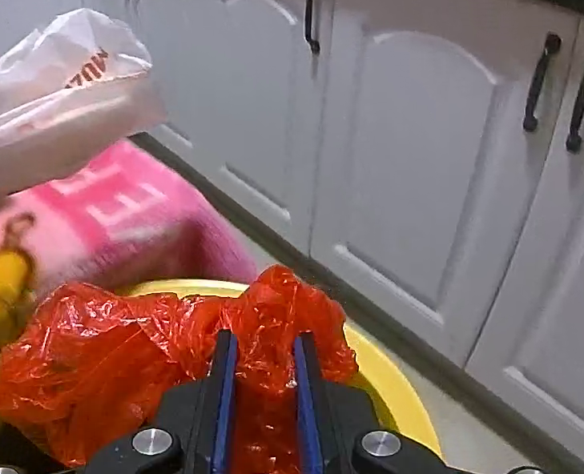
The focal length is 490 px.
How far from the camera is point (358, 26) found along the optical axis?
695mm

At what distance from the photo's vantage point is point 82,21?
181 millimetres

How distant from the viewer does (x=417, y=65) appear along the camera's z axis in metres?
0.647

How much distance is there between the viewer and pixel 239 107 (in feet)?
3.375

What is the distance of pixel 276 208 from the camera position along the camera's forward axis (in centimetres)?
105.7

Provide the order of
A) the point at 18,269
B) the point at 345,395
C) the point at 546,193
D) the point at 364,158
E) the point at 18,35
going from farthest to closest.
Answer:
the point at 18,35, the point at 364,158, the point at 546,193, the point at 18,269, the point at 345,395

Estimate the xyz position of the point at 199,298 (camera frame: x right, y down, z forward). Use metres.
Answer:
(-0.028, 0.018, 0.145)

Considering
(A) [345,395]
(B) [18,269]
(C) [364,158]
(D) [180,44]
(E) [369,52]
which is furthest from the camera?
(D) [180,44]

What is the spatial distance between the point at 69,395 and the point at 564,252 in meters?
0.609

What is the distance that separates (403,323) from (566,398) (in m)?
0.333

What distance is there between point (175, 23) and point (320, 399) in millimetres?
1184

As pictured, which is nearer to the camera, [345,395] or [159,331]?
[345,395]

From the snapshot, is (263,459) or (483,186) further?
(483,186)

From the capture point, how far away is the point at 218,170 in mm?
1194

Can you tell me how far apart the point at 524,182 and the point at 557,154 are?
65 millimetres

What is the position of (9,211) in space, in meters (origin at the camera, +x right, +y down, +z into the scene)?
(-0.197, -0.017, 0.303)

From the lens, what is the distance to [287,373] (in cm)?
11.3

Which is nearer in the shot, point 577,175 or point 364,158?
point 577,175

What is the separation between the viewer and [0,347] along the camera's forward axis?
25.1cm

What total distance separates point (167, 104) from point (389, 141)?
76.2 centimetres

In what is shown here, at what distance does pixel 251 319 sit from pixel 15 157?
111mm

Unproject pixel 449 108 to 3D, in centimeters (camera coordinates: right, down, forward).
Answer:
(21.8, -17.5, 63.5)

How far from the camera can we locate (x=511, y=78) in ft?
1.781
